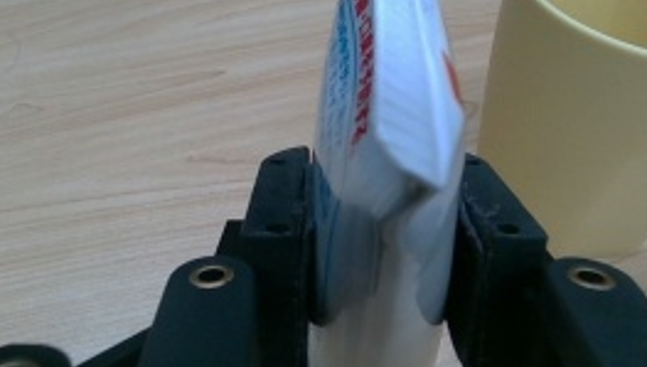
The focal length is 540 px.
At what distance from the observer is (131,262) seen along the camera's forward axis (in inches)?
8.22

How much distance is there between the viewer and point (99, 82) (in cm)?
27.5

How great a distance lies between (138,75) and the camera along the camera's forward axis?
27.9 centimetres

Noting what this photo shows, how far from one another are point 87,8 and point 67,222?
161 millimetres

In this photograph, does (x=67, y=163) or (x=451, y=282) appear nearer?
(x=451, y=282)

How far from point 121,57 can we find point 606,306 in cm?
27.8

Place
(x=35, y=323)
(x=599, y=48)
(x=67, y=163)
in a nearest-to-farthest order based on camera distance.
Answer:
(x=599, y=48)
(x=35, y=323)
(x=67, y=163)

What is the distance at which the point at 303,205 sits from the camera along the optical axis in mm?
87

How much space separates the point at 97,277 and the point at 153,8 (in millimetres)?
181

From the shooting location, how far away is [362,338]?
8.3cm

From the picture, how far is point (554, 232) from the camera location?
0.636ft

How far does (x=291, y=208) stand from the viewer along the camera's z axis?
3.36 inches

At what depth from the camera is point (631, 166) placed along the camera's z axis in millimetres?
154

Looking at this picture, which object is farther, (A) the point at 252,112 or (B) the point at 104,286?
(A) the point at 252,112

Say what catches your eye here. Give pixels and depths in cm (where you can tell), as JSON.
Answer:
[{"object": "white packet", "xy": [387, 114]}, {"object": "yellow mug", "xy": [643, 77], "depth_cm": 13.0}]

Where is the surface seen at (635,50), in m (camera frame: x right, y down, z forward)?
(0.075, -0.032, 0.127)

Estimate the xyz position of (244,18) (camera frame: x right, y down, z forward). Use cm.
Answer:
(-4.6, -9.7, 31.0)

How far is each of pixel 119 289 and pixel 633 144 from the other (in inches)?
7.02
